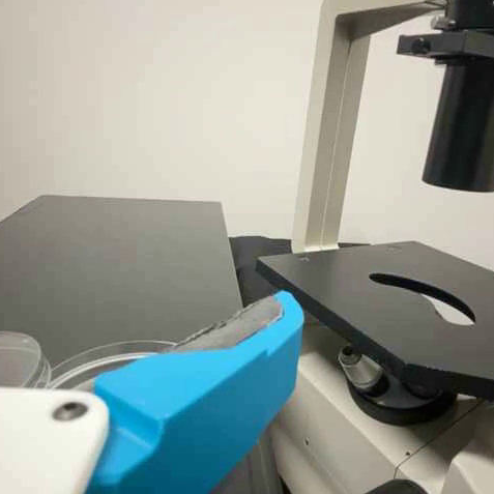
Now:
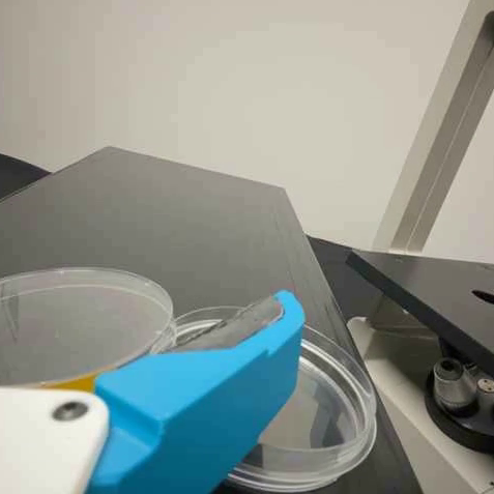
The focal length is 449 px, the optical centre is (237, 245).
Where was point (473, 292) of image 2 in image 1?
[370, 276]
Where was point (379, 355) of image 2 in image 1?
[309, 350]
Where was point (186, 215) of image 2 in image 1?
[108, 252]
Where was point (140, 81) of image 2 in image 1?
[75, 120]
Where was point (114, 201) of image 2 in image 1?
[33, 253]
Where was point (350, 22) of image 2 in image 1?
[264, 27]
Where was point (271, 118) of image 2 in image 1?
[210, 132]
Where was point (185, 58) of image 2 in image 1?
[114, 90]
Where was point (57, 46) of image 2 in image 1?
out of view
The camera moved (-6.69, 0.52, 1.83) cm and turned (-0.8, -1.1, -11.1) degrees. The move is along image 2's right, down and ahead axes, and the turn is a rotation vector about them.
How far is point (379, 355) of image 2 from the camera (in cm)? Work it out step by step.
In image 1: (309, 350)
Lens distortion: small
Without the rotation = (309, 350) rotated by (0.8, 1.1, 11.1) degrees = (297, 356)
Disparity in x = 297 - 379 = -82 px
Pixels from centre = 297 - 237 = 60 px
Depth = (focal length * move right - pixels from centre * move ahead) / disparity = (449 * (-6.69) - 60 * 1.83) / (-82) = (-3003.81 - 109.8) / (-82) = -3113.61 / (-82) = 38.0 cm
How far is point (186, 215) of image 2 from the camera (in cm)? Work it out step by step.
In image 1: (108, 252)
Lens distortion: small
Without the rotation = (108, 252) rotated by (0.8, 1.1, 11.1) degrees = (119, 222)
Disparity in x = 119 - 186 = -67 px
Pixels from centre = 119 - 237 = -118 px
Depth = (focal length * move right - pixels from centre * move ahead) / disparity = (449 * (-6.69) - (-118) * 1.83) / (-67) = (-3003.81 - (-215.94)) / (-67) = -2787.87 / (-67) = 41.6 cm
